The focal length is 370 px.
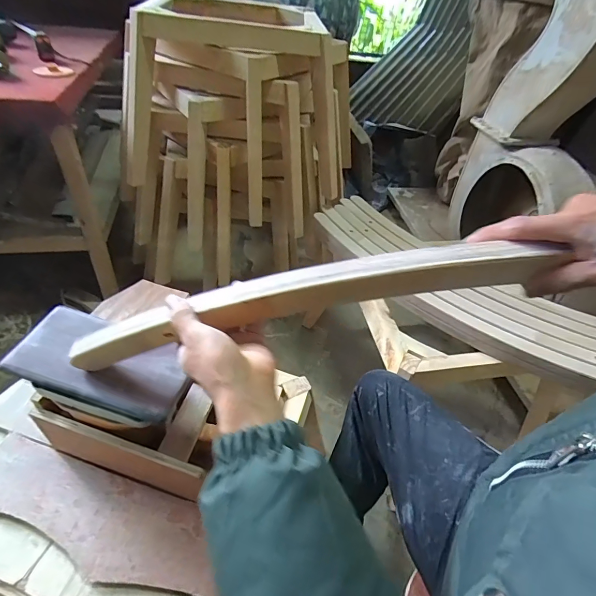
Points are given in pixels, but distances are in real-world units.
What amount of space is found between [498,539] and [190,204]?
3.563ft

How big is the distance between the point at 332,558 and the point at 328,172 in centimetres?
103.9

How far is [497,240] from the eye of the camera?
1.111 ft

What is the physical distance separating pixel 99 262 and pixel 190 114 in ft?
1.87

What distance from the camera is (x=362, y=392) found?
674 millimetres

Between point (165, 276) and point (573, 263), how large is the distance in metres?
1.16

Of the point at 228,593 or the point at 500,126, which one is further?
the point at 500,126

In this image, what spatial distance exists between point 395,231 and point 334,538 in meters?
0.92

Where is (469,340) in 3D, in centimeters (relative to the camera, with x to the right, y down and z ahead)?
(38.2, 9.4, 83.2)

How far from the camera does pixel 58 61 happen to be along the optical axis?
102.8cm

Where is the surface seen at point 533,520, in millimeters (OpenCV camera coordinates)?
(94, 89, 149)

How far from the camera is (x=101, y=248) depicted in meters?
1.16

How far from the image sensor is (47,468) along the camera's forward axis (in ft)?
1.79

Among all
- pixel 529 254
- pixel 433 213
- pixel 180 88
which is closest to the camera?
pixel 529 254

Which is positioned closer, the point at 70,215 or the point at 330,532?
the point at 330,532

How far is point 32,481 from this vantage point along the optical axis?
0.53 m

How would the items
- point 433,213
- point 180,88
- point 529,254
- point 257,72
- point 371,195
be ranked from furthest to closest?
point 371,195
point 433,213
point 180,88
point 257,72
point 529,254

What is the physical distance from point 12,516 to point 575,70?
1.57 m

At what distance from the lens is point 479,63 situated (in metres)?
1.46

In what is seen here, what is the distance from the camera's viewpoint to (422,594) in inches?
19.34

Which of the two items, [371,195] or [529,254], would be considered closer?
[529,254]

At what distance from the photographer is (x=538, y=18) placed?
1275mm

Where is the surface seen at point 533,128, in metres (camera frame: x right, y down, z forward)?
(0.751, -0.543, 1.194)
